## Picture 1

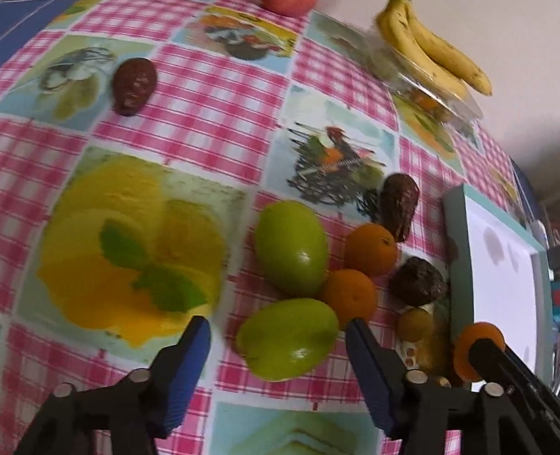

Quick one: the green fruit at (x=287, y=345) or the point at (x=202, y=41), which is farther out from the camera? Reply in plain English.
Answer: That would be the point at (x=202, y=41).
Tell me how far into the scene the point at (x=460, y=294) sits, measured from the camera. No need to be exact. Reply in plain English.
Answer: About 8 inches from the camera.
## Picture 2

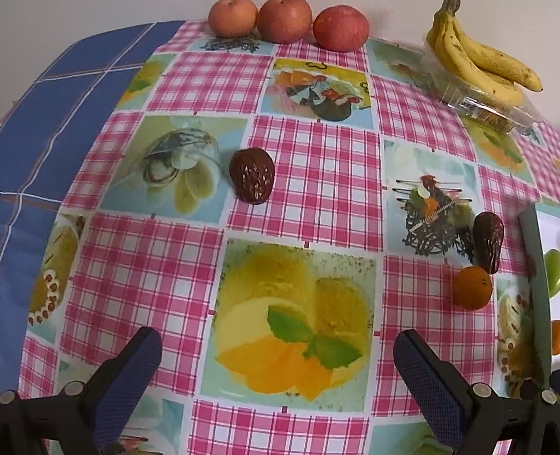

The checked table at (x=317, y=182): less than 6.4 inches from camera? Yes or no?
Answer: No.
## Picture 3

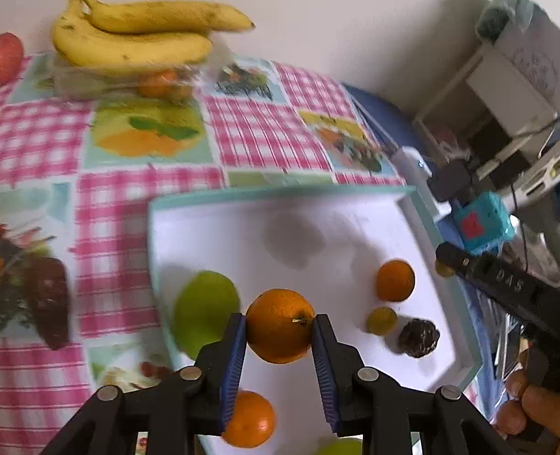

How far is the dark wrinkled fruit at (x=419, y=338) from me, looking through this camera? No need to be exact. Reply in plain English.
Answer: Depth: 8 inches.
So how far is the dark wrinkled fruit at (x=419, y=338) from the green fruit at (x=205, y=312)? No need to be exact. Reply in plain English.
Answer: Roughly 7 inches.
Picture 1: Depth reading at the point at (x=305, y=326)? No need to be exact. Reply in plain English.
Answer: The point at (x=305, y=326) sits about 5 inches away.
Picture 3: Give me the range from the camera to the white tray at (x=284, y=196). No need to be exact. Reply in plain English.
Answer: Around 9 inches.
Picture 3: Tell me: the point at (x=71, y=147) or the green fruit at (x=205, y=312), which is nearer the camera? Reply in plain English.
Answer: The nearer one is the green fruit at (x=205, y=312).
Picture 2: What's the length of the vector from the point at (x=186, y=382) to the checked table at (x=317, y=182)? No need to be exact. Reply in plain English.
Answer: The distance is about 7 inches.
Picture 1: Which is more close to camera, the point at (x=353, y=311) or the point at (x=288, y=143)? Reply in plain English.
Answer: Looks like the point at (x=353, y=311).
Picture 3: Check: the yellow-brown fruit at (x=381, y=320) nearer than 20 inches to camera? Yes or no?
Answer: Yes.
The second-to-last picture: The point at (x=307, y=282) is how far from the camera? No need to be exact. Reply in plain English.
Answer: The point at (x=307, y=282) sits about 8 inches away.
